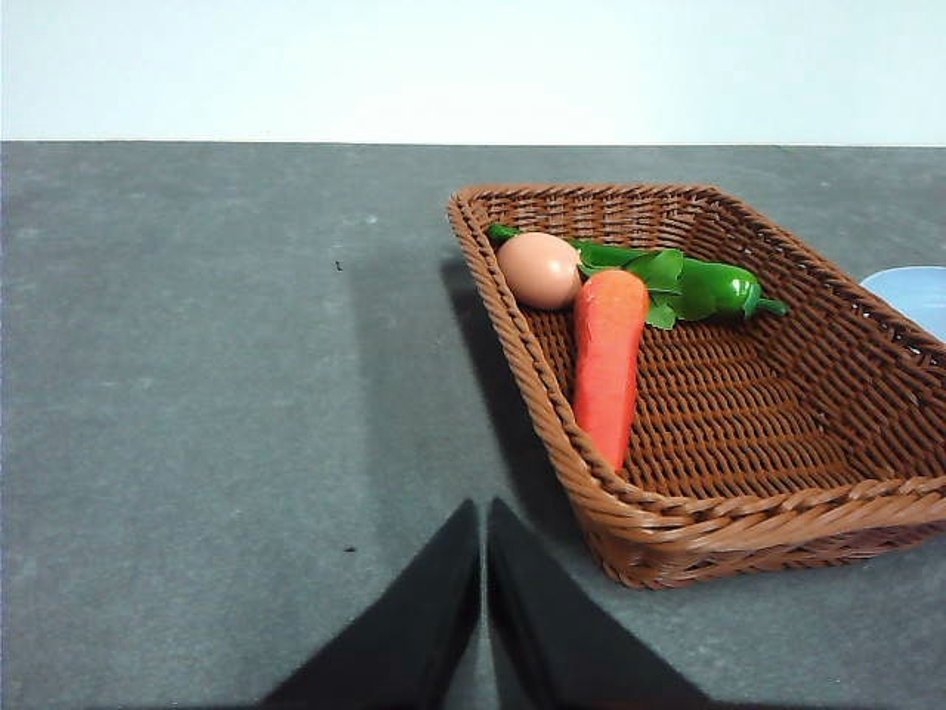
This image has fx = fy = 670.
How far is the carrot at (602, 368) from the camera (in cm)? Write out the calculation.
True size ≈ 2.9 cm
Edge pixels: (575, 365), (636, 373)
Apparent size = √((636 - 575)² + (373 - 365)²) = 62 px
Depth = focal length × true size / apparent size = 670 × 2.9 / 62 = 31.3 cm
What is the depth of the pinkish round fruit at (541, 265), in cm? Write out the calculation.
True size ≈ 5.1 cm
Edge pixels: (525, 232), (562, 306)
Apparent size = √((562 - 525)² + (306 - 232)²) = 83 px
Depth = focal length × true size / apparent size = 670 × 5.1 / 83 = 41.2 cm
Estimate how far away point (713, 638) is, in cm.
24.3
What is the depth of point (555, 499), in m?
0.29
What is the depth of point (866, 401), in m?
0.32
